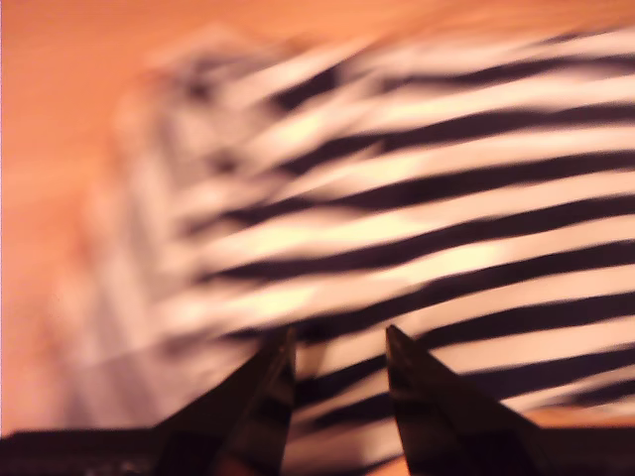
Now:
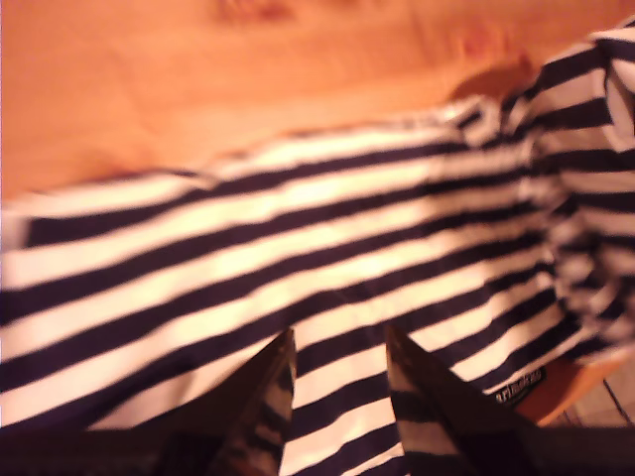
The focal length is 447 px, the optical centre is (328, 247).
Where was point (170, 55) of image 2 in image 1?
out of view
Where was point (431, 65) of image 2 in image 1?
out of view
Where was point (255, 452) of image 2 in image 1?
on the gripper
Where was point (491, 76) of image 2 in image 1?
out of view
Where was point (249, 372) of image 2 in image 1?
on the gripper
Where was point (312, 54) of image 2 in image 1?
out of view
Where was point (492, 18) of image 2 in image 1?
out of view
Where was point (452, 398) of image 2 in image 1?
on the gripper
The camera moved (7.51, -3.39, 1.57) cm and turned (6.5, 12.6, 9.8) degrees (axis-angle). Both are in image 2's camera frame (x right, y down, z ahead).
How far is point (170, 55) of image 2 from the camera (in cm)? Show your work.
Match in image 1: out of view, so can't triangulate
Estimated depth ~ 22.6 cm
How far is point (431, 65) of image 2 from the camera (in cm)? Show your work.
Match in image 1: out of view, so can't triangulate
Estimated depth ~ 29.4 cm
